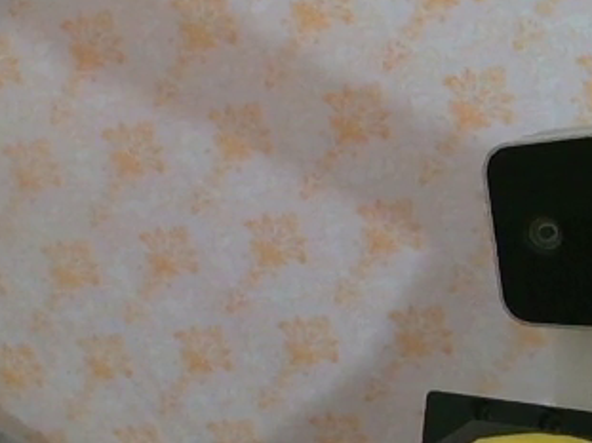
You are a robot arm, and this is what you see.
How much extra depth does point (381, 40) have over point (516, 175)? Use m.
around 0.417 metres

Compute the depth of point (343, 267) in camera coordinates. Use m.
around 0.631 metres

More than 1 metre between the camera and point (355, 227)? Reply YES or NO.
NO

Range to point (389, 234)? Use m.
around 0.619 metres

How far apart are point (433, 141) and point (343, 267) in real space, point to point? Use m.
around 0.126 metres

What distance separates point (381, 40) from point (355, 227)? Use m.
around 0.150 metres

